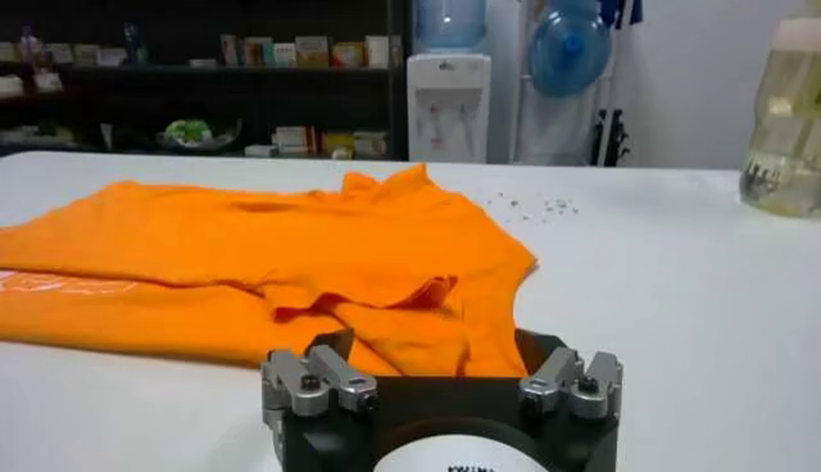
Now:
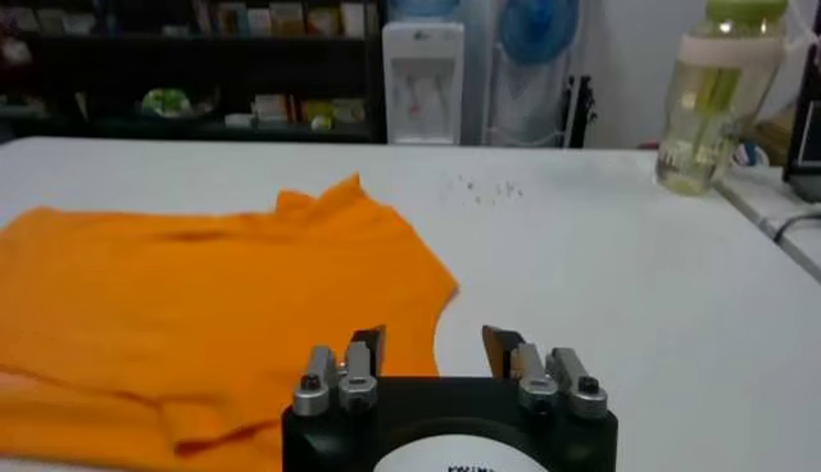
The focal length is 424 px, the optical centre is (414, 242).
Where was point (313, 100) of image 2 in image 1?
[334, 132]
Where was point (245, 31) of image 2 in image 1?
[270, 63]
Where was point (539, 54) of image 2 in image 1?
[570, 84]
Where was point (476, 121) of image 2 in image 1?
[502, 154]
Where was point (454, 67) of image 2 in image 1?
[480, 97]
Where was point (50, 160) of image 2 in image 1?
[44, 172]
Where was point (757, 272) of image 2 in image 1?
out of view
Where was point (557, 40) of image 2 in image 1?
[589, 69]
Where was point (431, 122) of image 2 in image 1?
[455, 153]
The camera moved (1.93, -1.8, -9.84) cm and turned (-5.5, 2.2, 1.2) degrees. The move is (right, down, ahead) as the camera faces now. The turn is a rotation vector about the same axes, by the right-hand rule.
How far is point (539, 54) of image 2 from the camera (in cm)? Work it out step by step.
In image 1: (570, 84)
Lens distortion: small
Without the rotation = (570, 84) rotated by (5.5, -2.2, -1.2) degrees = (554, 35)
Disparity in y = 35 - 54 = -19 px
Pixels from centre = 35 - 242 = -207 px
Depth = (focal length · move down - pixels from centre · move ahead) / disparity = (424 · (-1.8) - (-207) · (-9.84)) / (-19) = (-763.2 - 2036.88) / (-19) = -2800.08 / (-19) = 147.4 cm
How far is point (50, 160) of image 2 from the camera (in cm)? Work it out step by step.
In image 1: (44, 172)
Lens distortion: small
Without the rotation = (44, 172) rotated by (5.5, -2.2, -1.2) degrees = (4, 135)
Disparity in x = 4 - 50 = -46 px
Pixels from centre = 4 - 414 = -410 px
Depth = (focal length · move right - pixels from centre · move ahead) / disparity = (424 · 1.93 - (-410) · (-9.84)) / (-46) = (818.32 - 4034.4) / (-46) = -3216.08 / (-46) = 69.9 cm
